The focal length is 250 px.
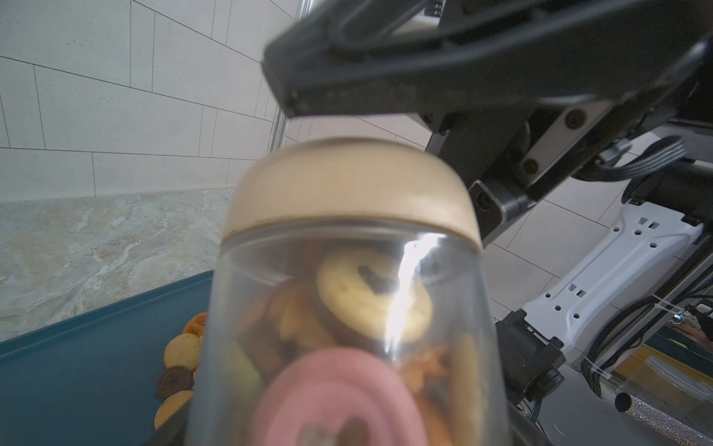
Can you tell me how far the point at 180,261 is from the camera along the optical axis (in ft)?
1.347

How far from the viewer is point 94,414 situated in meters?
0.218

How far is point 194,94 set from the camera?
1.846ft

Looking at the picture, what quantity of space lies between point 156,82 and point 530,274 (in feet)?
3.024

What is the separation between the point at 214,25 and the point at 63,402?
64.2cm

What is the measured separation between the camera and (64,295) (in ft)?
0.972

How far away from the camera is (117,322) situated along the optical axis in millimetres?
292

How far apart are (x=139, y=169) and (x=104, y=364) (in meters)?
0.433

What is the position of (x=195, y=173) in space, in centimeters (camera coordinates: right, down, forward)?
(-39.2, -14.8, 64.6)

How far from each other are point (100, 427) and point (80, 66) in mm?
505

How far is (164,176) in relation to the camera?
23.10 inches

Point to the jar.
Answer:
[347,309]

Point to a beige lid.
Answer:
[347, 185]

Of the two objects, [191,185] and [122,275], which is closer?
[122,275]

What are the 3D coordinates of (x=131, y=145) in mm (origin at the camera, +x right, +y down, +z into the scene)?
(-438, -168, 507)

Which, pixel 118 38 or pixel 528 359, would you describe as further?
pixel 118 38

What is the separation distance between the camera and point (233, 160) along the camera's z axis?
723 mm

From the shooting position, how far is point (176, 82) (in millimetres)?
526

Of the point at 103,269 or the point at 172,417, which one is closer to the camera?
the point at 172,417
